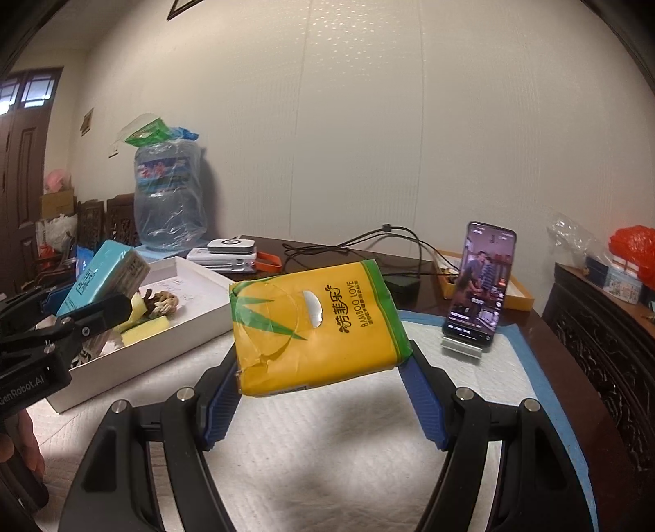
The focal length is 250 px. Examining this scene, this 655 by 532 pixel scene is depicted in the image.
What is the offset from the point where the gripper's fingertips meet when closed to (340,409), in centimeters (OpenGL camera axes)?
(1.3, -8.2, -7.4)

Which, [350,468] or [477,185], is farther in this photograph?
[477,185]

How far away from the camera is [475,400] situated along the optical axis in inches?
2.59

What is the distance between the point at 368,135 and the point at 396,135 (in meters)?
0.09

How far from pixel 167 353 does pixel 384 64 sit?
880 millimetres

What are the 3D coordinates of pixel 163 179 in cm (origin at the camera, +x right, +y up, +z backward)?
(-52.7, 31.8, -65.6)

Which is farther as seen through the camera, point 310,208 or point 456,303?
point 310,208

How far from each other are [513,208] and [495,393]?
63.0 cm

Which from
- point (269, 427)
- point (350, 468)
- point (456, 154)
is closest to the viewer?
point (350, 468)

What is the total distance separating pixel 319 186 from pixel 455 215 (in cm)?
42.5

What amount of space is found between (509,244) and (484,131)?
20.32 inches

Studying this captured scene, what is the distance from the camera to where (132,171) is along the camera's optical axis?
3.297 feet

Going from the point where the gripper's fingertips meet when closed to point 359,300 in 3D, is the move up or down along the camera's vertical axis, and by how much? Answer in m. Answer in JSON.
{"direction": "up", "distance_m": 0.026}

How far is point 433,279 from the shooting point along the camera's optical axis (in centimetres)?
54.3

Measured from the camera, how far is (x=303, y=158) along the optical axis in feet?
2.42

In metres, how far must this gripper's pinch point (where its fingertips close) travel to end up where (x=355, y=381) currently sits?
0.13

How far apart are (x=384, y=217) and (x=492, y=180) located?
14.20 inches

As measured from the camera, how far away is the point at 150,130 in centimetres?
56.9

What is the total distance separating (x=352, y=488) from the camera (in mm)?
129

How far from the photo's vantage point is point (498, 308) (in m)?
0.27

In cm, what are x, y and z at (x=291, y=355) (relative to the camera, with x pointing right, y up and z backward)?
(-1.3, -3.1, -9.7)

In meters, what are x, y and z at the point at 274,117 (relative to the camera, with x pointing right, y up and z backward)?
(-0.169, 0.535, -0.714)

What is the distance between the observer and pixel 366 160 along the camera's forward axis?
0.68 m

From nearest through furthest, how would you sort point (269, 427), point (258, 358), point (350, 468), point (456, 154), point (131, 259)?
point (258, 358)
point (131, 259)
point (350, 468)
point (269, 427)
point (456, 154)

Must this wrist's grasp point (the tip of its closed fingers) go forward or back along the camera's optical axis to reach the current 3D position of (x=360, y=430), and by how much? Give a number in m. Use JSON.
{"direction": "forward", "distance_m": 0.051}

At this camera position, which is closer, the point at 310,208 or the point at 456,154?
the point at 456,154

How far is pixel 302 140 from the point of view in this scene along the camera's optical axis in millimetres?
717
